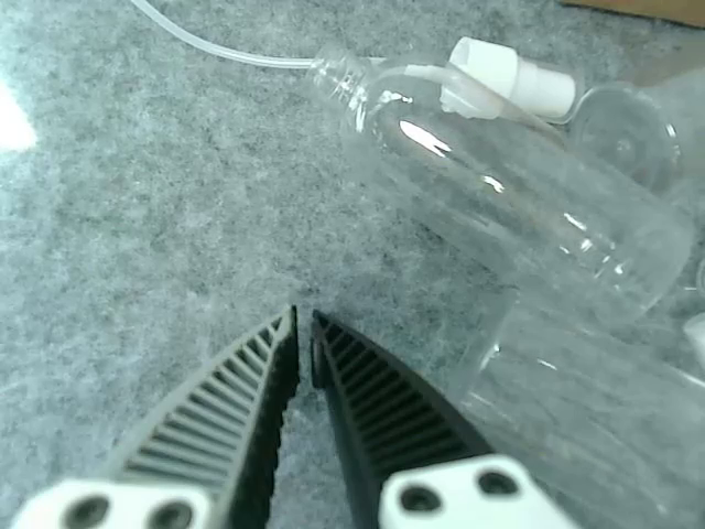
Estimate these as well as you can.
the point at (132, 207) compared to the point at (462, 473), nearer: The point at (462, 473).
range to the point at (498, 60): 0.152 m.
the point at (500, 267) depth estimate: 0.158 m.
depth reading for the point at (112, 498): 0.071 m.
the point at (141, 266) depth value: 0.156 m.
camera depth of the point at (21, 146): 0.162 m.
